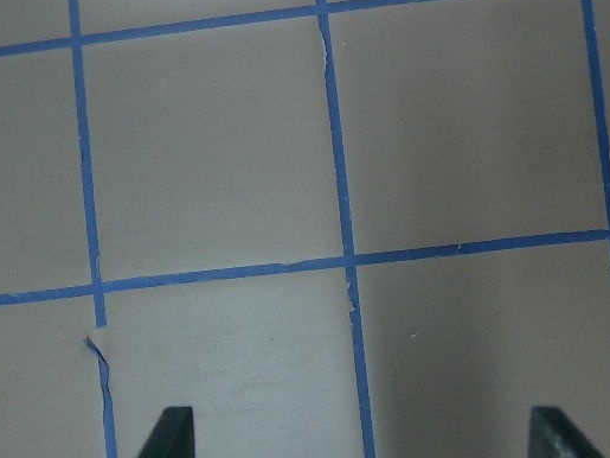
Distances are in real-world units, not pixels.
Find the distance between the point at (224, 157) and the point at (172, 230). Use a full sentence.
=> The vector from the point at (224, 157) to the point at (172, 230) has a length of 8.6 cm.
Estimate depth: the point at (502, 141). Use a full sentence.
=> The point at (502, 141) lies at roughly 50.3 cm from the camera.
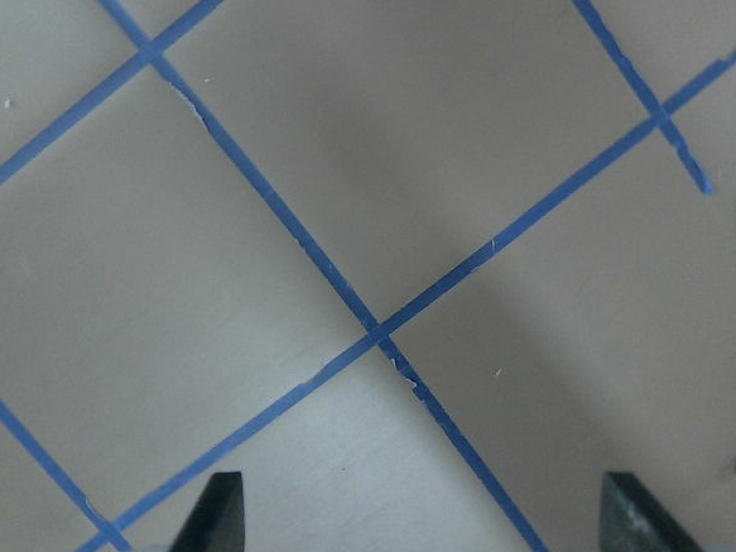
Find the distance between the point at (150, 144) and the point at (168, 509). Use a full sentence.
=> The vector from the point at (150, 144) to the point at (168, 509) has a length of 25.7 cm.
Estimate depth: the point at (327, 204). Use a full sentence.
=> The point at (327, 204) lies at roughly 39.8 cm from the camera.
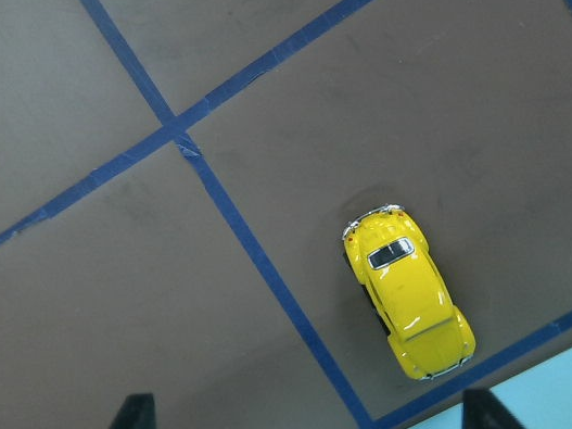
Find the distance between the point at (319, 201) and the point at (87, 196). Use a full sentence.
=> The vector from the point at (319, 201) to the point at (87, 196) has a length of 15.1 cm.
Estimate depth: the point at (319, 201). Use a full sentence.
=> The point at (319, 201) lies at roughly 32.2 cm from the camera.
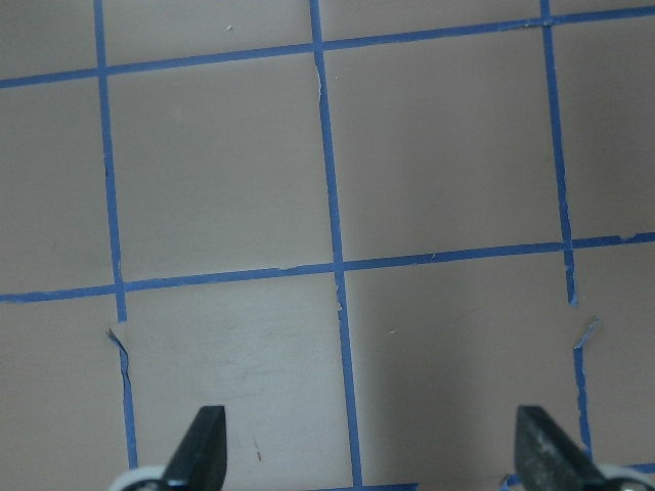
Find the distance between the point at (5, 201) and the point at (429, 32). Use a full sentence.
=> The vector from the point at (5, 201) to the point at (429, 32) has a length of 50.1 cm.
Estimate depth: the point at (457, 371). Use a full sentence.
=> The point at (457, 371) lies at roughly 50.2 cm from the camera.
